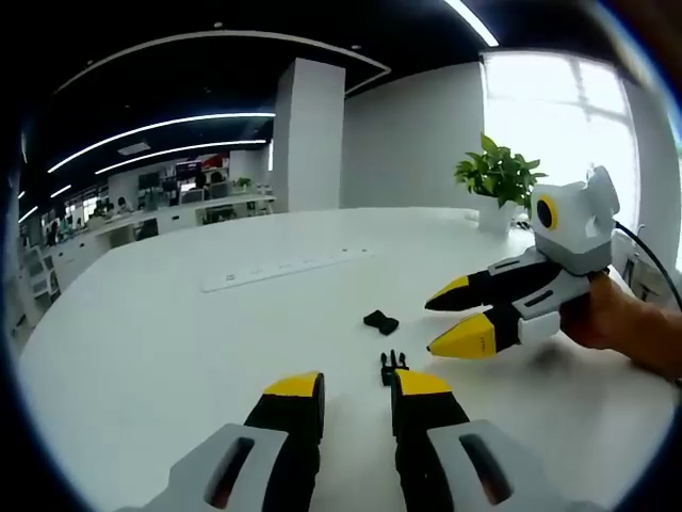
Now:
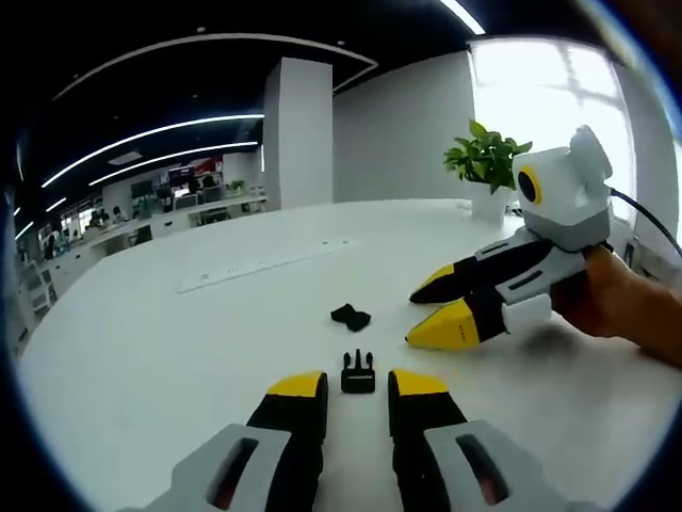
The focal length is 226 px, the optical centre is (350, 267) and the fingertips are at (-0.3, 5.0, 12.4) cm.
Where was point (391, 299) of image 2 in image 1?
[411, 306]
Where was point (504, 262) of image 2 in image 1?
[516, 279]
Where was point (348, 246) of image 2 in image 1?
[367, 255]
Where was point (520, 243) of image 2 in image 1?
[531, 262]
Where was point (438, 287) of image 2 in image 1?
[452, 298]
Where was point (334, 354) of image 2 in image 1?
[371, 354]
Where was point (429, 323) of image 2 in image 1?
[453, 335]
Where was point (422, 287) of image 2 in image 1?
[437, 296]
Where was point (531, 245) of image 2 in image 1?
[540, 265]
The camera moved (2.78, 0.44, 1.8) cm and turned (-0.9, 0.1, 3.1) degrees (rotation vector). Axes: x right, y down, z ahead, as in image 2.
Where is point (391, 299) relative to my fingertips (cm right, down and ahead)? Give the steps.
In image 1: (411, 306)
Lens distortion: too large to triangulate
Depth by eye ~ 20.1 cm
Right of the camera = (x - centre x) * depth / focal length = (391 - 350) * 20.1 / 226 = 3.6 cm
Down from the camera = (y - centre y) * depth / focal length = (299 - 267) * 20.1 / 226 = 2.8 cm
From the fingertips = (right, down, depth) - fingertips = (3.6, 2.8, 20.1) - (-0.3, 5.0, 12.4) = (3.9, -2.2, 7.7) cm
Between the fingers? no
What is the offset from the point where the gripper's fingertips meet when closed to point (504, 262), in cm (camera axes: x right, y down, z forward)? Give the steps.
In image 1: (516, 279)
Lens distortion: too large to triangulate
Depth by eye ~ 15.3 cm
Right of the camera ~ 12.5 cm
Down from the camera ~ -0.4 cm
From the fingertips = (right, down, depth) - fingertips = (12.5, -0.4, 15.3) - (-0.3, 5.0, 12.4) = (12.8, -5.4, 2.9) cm
Between the fingers? no
